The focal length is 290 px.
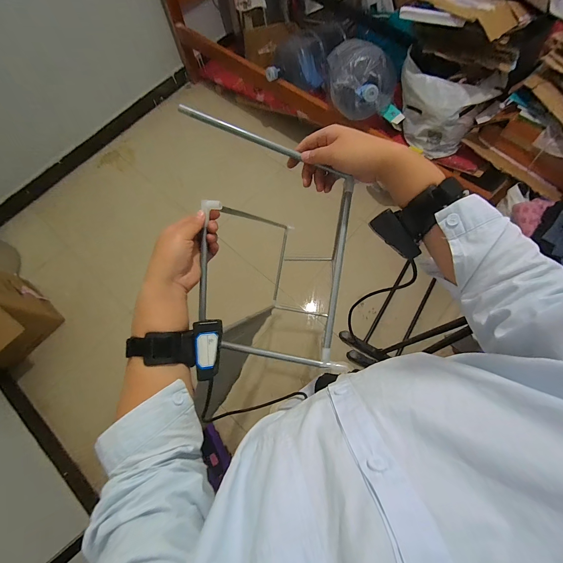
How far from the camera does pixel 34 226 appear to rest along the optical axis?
1422 mm

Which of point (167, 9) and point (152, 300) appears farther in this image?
point (167, 9)

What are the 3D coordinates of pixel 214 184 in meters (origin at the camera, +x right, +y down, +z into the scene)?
(-0.458, -0.661, 1.944)

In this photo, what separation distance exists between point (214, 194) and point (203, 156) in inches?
9.88

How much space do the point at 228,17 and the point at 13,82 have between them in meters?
1.212

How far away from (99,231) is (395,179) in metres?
1.686

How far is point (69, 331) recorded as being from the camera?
139.9cm

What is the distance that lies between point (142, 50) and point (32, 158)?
2.801 ft

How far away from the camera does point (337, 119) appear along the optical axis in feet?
4.465

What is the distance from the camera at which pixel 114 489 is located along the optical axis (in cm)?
25.4

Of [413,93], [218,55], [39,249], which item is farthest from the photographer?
[218,55]

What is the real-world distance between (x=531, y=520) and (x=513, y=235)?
249 mm

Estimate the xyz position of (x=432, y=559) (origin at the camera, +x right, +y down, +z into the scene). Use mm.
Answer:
(80, 148, 152)

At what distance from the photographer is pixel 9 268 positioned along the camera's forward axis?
1.390 meters

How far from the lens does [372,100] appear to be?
1094 mm

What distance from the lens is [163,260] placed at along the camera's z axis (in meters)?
0.335

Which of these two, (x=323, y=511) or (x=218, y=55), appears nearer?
(x=323, y=511)

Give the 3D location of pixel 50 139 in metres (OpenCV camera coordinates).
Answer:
(-1.260, -0.774, 1.556)

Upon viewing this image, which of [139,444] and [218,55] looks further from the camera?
[218,55]

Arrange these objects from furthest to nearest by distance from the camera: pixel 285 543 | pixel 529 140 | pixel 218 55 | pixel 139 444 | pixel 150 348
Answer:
pixel 218 55 > pixel 529 140 > pixel 150 348 > pixel 139 444 > pixel 285 543

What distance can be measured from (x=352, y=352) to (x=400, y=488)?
115.0 cm

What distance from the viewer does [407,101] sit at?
115.4 cm

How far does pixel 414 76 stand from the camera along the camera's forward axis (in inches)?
42.20
